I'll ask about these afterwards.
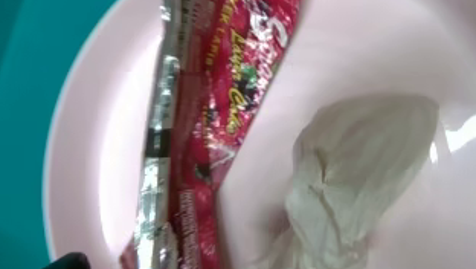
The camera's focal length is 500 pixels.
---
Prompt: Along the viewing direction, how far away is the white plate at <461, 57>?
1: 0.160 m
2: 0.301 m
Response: 1

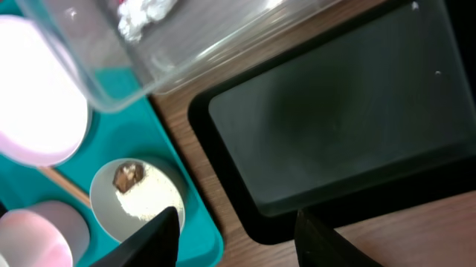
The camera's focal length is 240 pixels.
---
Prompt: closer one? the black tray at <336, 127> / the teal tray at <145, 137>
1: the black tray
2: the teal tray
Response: 1

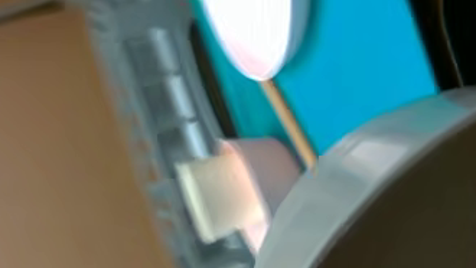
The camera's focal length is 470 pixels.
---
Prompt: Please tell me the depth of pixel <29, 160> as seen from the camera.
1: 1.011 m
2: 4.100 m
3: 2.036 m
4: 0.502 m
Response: 1

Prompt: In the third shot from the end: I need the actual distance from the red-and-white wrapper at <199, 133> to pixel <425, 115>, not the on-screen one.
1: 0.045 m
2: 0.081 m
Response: 2

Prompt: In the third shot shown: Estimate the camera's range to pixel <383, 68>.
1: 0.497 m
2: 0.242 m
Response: 2

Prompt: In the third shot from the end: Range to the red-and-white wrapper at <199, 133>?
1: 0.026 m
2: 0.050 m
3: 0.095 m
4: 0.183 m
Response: 4

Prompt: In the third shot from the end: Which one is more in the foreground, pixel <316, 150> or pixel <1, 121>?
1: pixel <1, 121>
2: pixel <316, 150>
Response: 2

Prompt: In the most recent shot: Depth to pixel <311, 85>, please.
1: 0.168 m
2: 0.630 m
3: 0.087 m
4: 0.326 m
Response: 4

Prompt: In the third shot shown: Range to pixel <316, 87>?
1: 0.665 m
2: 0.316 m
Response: 2

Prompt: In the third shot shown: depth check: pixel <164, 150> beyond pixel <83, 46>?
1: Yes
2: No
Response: 2

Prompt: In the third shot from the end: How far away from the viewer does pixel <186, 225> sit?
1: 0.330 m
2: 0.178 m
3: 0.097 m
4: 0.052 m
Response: 2

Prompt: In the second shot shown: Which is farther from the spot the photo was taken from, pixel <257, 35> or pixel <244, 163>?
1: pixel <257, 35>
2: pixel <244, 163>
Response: 2

